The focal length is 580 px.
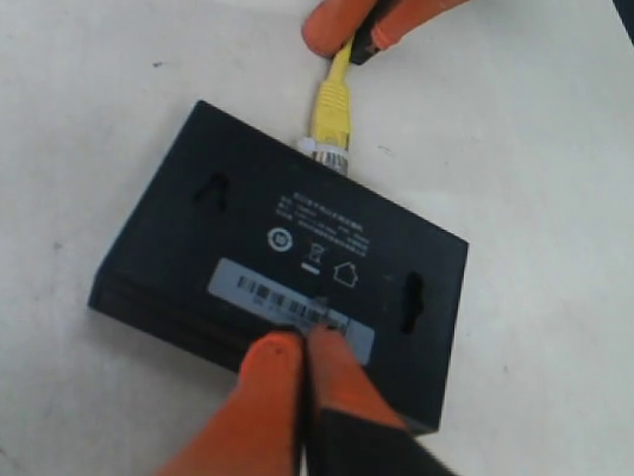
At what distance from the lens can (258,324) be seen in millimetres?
121

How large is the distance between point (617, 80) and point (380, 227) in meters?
0.181

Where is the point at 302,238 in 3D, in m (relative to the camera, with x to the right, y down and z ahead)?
(-0.003, 0.000, 0.134)

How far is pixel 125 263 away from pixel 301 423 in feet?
0.150

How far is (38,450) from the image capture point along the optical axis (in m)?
0.119

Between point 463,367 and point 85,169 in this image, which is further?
point 463,367

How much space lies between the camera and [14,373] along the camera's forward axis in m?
0.122

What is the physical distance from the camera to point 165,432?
13.0 centimetres

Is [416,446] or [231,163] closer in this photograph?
[416,446]

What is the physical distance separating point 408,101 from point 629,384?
4.56 inches

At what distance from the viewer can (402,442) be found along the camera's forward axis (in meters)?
0.079

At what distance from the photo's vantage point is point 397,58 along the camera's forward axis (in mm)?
211

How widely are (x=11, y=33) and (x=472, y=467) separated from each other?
6.54 inches

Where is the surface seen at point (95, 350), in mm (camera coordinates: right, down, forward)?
(-49, 25, 131)

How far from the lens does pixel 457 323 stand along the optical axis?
0.174 metres

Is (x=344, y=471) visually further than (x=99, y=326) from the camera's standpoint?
No

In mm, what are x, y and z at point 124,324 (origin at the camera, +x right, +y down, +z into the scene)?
(-44, 20, 135)

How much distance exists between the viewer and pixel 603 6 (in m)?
0.287

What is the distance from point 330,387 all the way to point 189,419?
0.054 meters

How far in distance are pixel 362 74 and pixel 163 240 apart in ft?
0.359

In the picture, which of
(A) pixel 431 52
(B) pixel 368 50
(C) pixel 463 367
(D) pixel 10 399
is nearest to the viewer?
(D) pixel 10 399

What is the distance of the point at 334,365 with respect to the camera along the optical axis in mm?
99

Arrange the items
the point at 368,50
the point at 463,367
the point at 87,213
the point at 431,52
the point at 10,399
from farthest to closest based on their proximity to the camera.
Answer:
1. the point at 431,52
2. the point at 368,50
3. the point at 463,367
4. the point at 87,213
5. the point at 10,399
